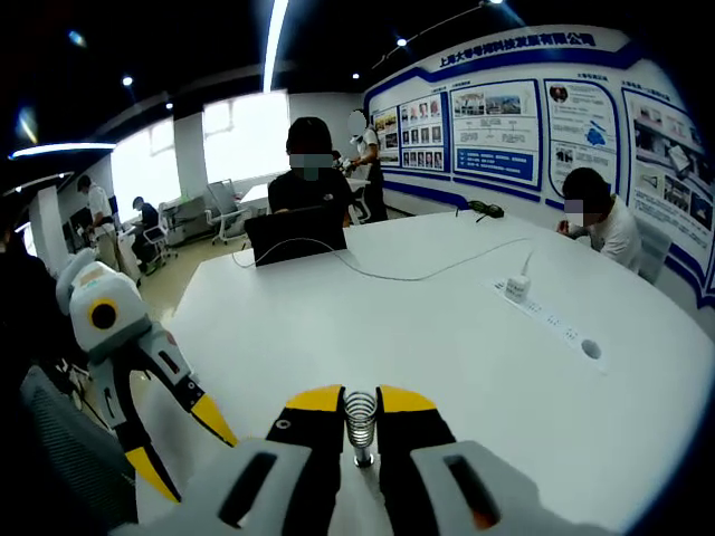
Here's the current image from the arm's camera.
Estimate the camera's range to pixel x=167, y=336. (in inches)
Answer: 5.9 inches
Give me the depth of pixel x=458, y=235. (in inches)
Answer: 24.8 inches
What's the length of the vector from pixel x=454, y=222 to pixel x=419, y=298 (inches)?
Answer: 19.1 inches
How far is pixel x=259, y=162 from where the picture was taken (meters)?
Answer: 3.776 meters
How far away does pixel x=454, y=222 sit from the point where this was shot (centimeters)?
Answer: 74.1 centimeters
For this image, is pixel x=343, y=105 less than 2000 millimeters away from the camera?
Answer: nope
